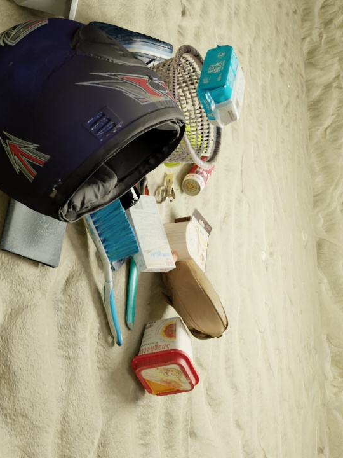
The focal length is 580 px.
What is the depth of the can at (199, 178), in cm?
147.6
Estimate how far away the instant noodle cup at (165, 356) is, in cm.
115.8
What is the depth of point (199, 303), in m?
1.201
